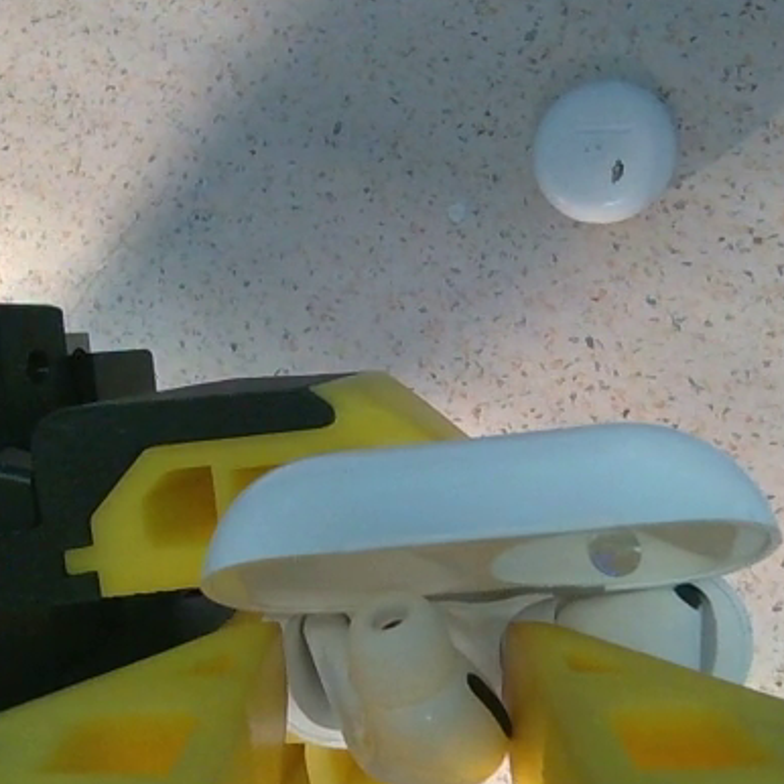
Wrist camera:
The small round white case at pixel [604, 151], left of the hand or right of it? Right
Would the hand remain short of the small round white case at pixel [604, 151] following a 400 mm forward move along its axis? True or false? False
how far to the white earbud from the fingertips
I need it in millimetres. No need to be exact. 6 mm
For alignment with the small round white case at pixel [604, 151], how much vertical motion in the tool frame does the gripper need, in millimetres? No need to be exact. Up by 18 mm
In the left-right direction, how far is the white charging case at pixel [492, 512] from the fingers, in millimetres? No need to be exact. Right by 9 mm
